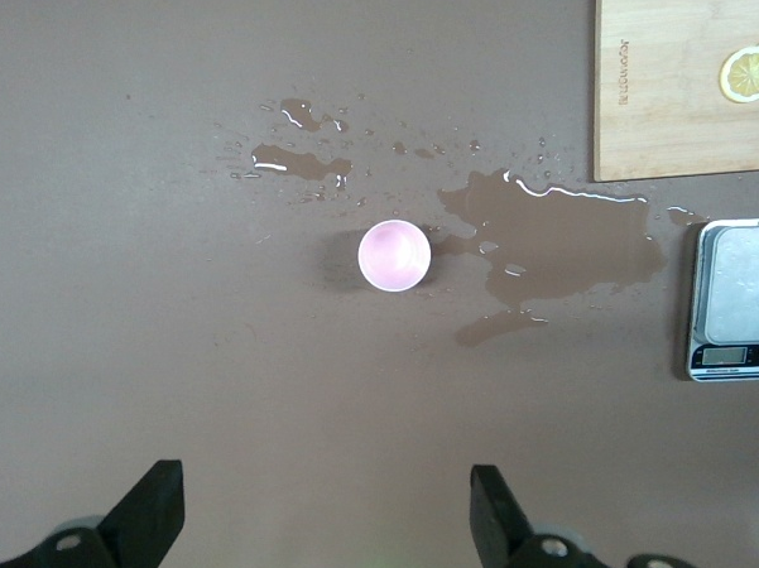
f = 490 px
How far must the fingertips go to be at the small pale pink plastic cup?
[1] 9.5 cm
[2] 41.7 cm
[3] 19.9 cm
[2] 41.7 cm
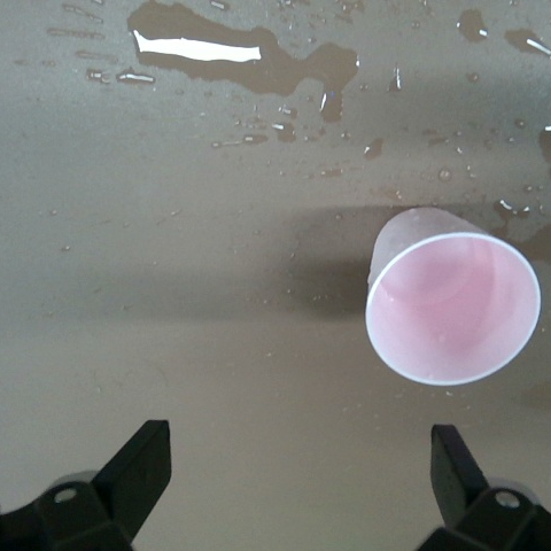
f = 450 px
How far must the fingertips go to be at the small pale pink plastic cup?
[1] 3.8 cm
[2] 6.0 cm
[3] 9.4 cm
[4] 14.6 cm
[4] 14.6 cm
